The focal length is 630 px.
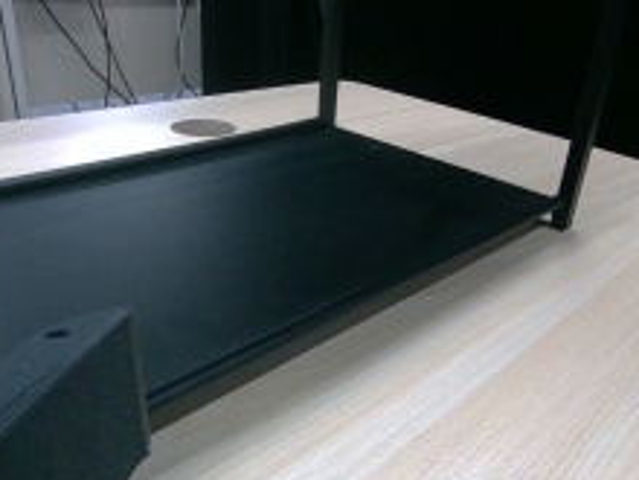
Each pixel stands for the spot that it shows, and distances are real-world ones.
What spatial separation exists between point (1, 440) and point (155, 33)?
1.856 m

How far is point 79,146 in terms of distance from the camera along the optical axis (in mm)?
464

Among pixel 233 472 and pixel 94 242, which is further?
pixel 94 242

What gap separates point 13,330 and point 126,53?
1.644 m

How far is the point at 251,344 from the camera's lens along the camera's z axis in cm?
22.3

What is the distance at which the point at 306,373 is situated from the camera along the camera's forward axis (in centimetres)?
23.3

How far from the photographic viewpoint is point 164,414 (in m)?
0.203

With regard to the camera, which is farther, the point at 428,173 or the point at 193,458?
the point at 428,173

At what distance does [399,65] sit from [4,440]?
131.6cm

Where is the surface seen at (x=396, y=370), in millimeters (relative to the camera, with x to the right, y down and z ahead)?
(30, 50, 237)

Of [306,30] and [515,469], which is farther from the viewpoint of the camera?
[306,30]

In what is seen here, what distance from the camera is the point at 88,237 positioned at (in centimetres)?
30.4

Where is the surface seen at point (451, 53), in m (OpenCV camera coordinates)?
(0.256, -0.355, 1.210)

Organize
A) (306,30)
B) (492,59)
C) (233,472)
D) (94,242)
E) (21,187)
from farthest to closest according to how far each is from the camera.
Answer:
(306,30)
(492,59)
(21,187)
(94,242)
(233,472)

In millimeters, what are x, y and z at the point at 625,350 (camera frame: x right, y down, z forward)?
(131, 47, 253)

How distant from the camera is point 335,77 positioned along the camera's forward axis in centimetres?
46.9

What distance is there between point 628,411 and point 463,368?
6.3cm

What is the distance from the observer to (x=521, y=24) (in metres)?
1.096

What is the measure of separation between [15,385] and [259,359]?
149 millimetres

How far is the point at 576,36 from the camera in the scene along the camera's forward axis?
1.031 m

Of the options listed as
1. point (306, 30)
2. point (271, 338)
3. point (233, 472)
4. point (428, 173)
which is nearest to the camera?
point (233, 472)

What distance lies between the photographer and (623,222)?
15.10 inches

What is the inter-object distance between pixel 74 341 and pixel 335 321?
0.539ft
